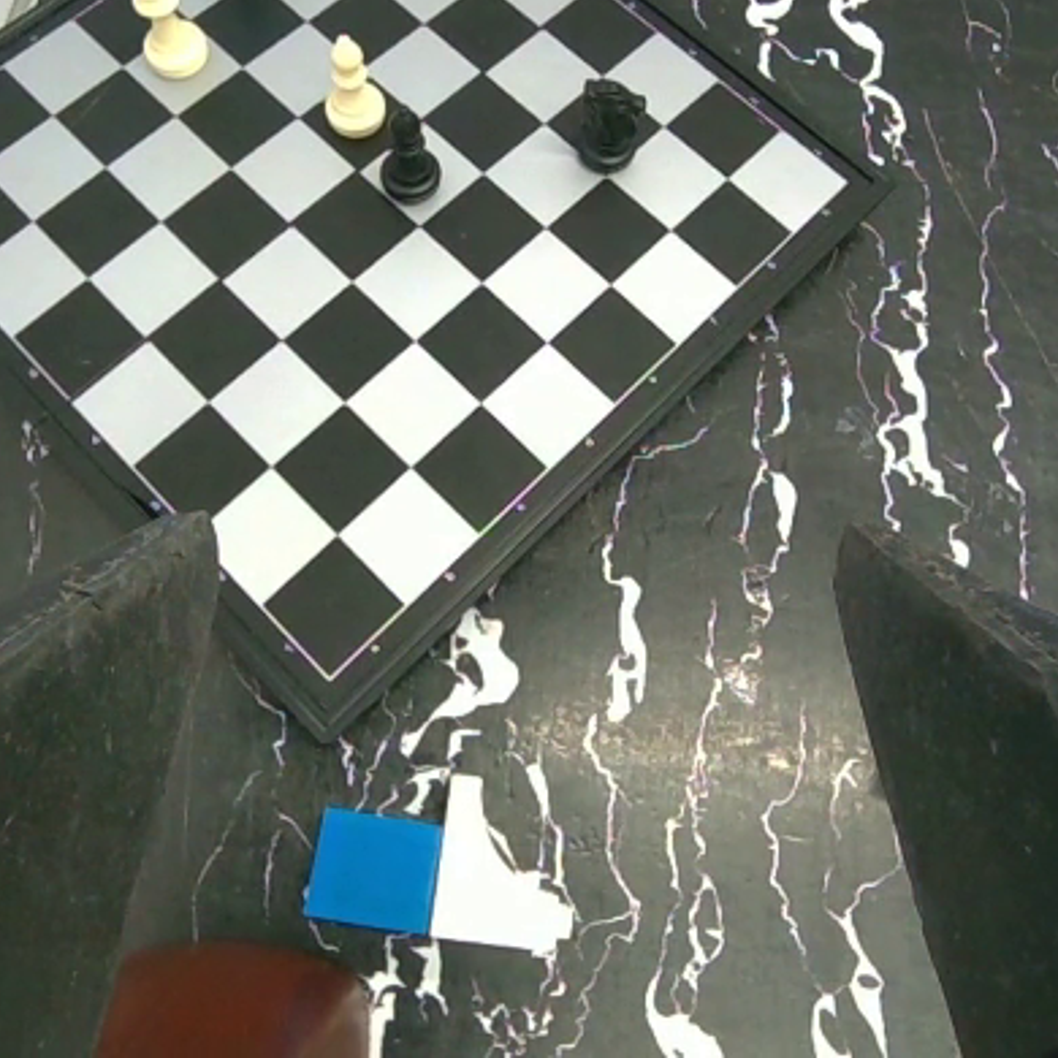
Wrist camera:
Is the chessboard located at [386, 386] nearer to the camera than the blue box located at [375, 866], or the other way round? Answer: the blue box
